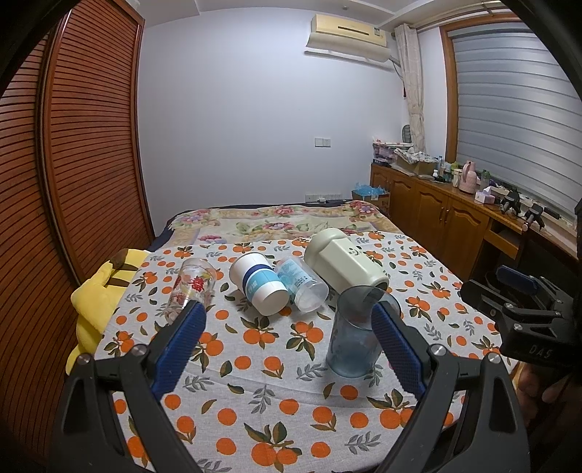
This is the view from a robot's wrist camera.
Where along the depth axis is the spot at 402,394, counting from the camera in cm?
19

What is the depth value of the spot at 329,306 in cm?
34

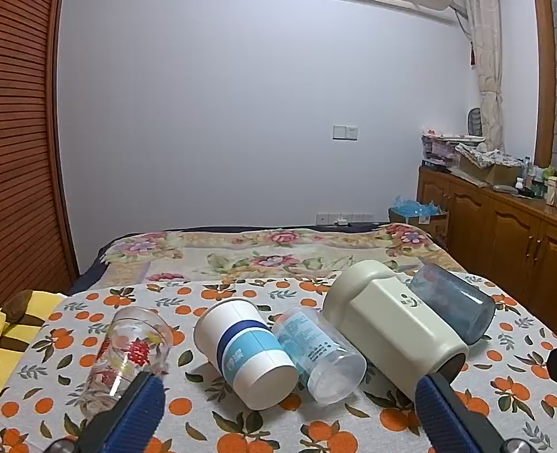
Where along the depth axis is the spot at 85,176, counting from the camera in cm?
205

What is the depth value of the spot at 377,85 in cm?
214

